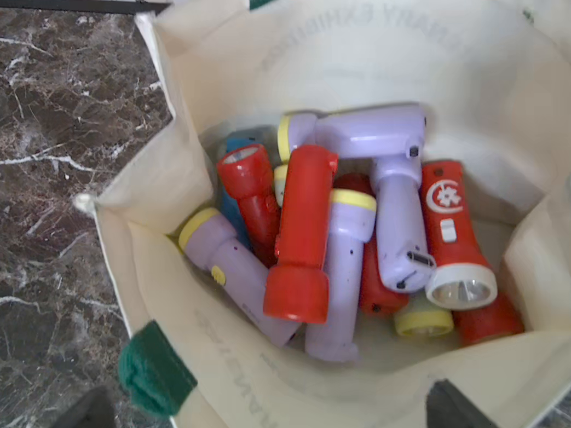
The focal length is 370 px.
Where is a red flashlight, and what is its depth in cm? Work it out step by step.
Location: (298, 283)
Edges: (294, 320), (317, 145)
Span in pixels = √((317 - 294)² + (320 - 145)²) = 177 px
Actual span ≈ 11.8 cm
Distance from the camera = focal length × actual span / span in pixels = 370 × 11.8 / 177 = 24.7 cm
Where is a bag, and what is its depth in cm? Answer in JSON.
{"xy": [415, 14], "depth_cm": 24.6}
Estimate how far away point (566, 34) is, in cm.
18.0
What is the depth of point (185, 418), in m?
0.162
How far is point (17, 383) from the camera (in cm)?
39.3
